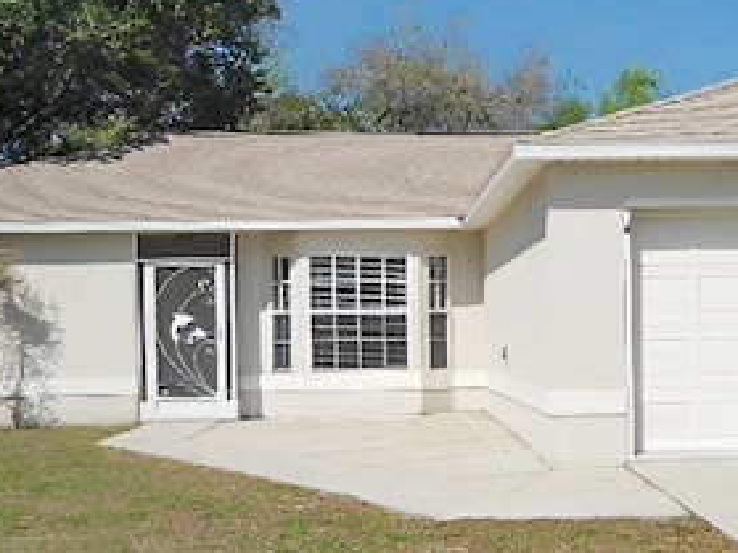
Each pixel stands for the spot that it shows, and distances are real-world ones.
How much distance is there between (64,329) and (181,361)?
1650mm

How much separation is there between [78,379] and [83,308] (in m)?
1.01

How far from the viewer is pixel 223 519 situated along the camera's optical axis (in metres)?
9.56

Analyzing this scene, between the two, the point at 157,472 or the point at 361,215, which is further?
the point at 361,215

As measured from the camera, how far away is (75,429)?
17.3m

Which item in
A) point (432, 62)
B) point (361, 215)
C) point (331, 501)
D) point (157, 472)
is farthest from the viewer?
point (432, 62)

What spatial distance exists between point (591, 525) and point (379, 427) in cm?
772

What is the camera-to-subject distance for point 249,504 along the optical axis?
10.3 meters

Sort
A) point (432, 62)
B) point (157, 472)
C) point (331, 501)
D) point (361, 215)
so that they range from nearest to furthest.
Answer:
1. point (331, 501)
2. point (157, 472)
3. point (361, 215)
4. point (432, 62)

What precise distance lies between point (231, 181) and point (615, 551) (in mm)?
12517

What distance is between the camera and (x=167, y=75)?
1035 inches

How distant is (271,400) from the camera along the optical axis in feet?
59.2

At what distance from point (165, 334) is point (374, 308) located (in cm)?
298

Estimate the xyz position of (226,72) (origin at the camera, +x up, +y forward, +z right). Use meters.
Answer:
(4.35, 28.05, -3.04)

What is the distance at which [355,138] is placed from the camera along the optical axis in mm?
22051

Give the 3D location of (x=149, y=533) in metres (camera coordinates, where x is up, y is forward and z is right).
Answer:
(-1.86, 9.06, -1.58)

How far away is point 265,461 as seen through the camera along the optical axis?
13049mm

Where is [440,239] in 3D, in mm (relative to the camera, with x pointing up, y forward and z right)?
(527, 18265, 1047)

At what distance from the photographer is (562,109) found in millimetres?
42418

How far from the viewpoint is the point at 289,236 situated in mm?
18113

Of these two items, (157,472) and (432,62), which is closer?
(157,472)

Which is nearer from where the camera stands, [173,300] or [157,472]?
[157,472]

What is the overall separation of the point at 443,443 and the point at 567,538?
19.5 feet
